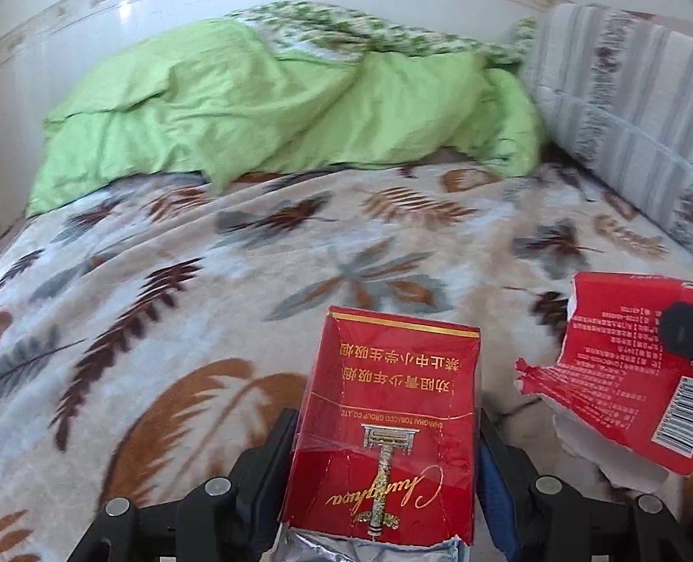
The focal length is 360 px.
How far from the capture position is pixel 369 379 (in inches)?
4.18

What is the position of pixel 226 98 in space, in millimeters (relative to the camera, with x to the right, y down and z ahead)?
(-202, -304, 516)

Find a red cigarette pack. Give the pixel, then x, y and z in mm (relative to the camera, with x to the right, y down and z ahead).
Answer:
[386,418], at (11, 39, 97)

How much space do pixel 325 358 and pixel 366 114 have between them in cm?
61.0

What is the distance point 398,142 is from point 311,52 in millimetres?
246

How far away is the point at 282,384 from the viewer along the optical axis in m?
0.223

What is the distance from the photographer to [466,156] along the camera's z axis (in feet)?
2.374

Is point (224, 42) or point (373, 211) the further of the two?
point (224, 42)

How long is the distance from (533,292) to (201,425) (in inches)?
11.70

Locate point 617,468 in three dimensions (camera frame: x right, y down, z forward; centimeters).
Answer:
(10.4, 7.0, 9.4)

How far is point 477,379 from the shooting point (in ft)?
0.339

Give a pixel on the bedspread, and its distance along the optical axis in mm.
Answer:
(152, 297), 304 mm

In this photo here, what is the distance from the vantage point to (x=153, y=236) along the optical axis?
40.1 cm

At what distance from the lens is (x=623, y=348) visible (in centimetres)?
10.3

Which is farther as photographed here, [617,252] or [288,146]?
[288,146]

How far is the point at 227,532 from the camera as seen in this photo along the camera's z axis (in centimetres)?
6.1

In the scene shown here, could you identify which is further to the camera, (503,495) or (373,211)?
(373,211)

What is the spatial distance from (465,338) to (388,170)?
0.551 meters

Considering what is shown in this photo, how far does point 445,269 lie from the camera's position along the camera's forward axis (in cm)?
34.0
